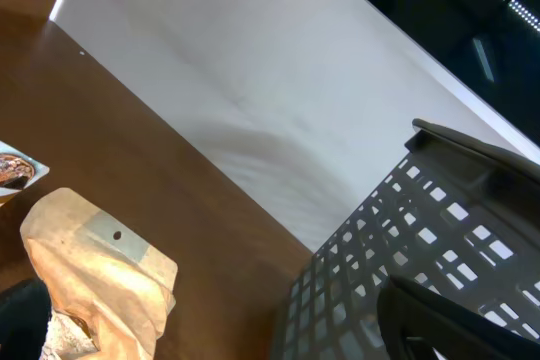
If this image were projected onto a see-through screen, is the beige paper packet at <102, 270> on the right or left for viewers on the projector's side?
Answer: left
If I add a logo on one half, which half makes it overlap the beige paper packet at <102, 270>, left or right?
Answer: left
